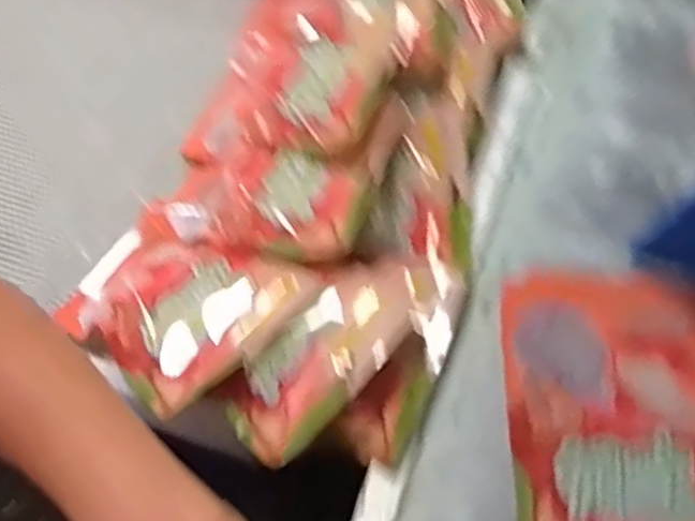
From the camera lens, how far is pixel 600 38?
0.706 meters

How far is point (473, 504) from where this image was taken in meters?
0.508

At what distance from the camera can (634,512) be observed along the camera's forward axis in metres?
0.513

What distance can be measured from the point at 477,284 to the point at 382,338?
4.35 inches

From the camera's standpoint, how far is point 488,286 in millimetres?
580

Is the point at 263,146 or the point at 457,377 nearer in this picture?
the point at 457,377

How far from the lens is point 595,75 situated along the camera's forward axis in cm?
69.1

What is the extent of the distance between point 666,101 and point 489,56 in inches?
6.35

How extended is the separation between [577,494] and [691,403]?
114mm

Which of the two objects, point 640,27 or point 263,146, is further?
point 640,27

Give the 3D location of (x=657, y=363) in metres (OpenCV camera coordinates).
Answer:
(0.226, 0.077, 0.563)

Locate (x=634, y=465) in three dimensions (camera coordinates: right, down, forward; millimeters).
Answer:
(197, 144, 527)

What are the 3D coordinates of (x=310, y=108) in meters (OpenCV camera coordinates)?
(-0.034, -0.129, 0.613)

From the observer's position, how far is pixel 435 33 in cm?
66.4

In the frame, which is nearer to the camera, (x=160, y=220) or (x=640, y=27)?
(x=160, y=220)

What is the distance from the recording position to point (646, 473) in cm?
52.6

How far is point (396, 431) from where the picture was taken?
0.518 meters

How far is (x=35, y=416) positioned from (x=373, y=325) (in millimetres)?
264

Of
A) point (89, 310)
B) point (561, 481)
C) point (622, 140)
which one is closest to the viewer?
point (561, 481)

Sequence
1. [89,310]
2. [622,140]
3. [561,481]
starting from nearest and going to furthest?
[561,481]
[89,310]
[622,140]

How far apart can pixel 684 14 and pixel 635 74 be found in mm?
90

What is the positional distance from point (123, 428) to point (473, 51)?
1.593ft

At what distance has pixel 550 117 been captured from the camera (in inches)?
26.33
